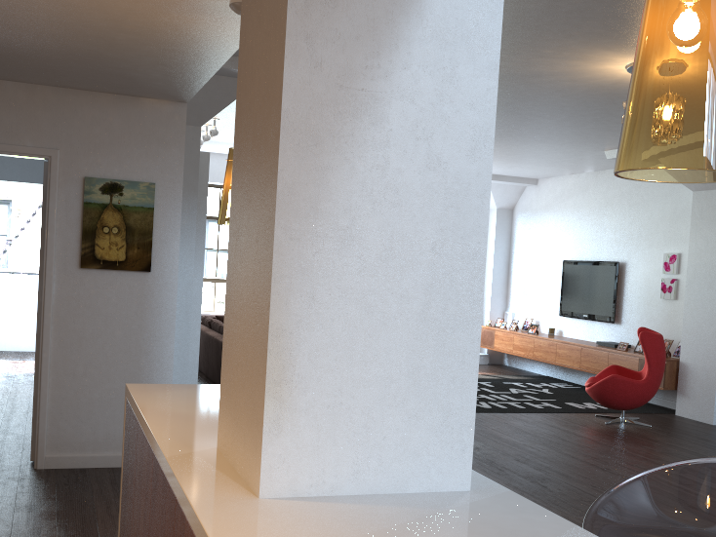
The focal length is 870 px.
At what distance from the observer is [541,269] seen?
519 inches

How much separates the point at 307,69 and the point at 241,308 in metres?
0.72

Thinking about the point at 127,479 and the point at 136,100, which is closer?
the point at 127,479

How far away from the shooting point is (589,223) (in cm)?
1208

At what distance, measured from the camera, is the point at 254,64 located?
8.27 ft

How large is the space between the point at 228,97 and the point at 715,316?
5667mm

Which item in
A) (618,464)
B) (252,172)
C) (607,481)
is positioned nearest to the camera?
(252,172)

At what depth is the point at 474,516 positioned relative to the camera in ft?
7.00

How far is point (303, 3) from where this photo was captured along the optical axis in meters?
2.19

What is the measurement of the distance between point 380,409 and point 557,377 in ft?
35.2

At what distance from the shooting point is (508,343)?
13079 millimetres

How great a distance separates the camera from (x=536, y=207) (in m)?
13.5

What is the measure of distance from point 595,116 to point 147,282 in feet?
14.7

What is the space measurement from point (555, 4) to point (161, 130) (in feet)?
8.87

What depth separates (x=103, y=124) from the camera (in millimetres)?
5801

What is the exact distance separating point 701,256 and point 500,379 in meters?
3.52

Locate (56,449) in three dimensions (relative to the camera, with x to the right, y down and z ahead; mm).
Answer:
(-2002, 1205, 5742)

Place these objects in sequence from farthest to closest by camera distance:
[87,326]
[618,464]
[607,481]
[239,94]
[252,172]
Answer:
[618,464], [607,481], [87,326], [239,94], [252,172]

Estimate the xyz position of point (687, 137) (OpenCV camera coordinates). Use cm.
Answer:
(38, -15, 99)

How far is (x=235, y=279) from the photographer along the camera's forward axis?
261 cm

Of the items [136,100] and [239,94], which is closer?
[239,94]

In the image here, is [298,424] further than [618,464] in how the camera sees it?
No

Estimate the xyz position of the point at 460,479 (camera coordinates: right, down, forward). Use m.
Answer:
(0.29, 0.59, 2.37)
